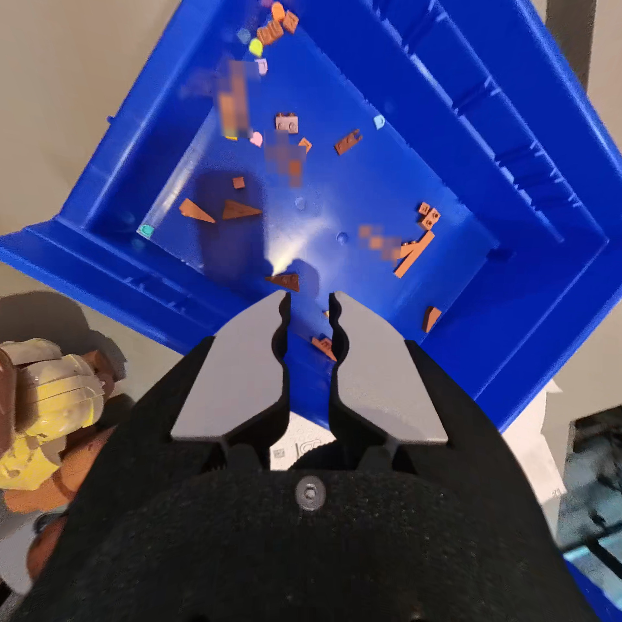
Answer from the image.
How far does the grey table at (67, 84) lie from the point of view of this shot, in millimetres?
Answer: Roughly 167 millimetres.
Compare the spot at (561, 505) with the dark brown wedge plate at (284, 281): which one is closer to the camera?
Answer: The dark brown wedge plate at (284, 281).
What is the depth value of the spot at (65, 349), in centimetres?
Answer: Roughly 20.6 centimetres.
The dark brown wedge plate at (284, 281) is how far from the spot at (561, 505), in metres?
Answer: Roughly 2.704 metres.
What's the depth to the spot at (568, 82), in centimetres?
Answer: Roughly 12.3 centimetres.
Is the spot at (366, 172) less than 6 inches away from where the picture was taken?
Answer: No.
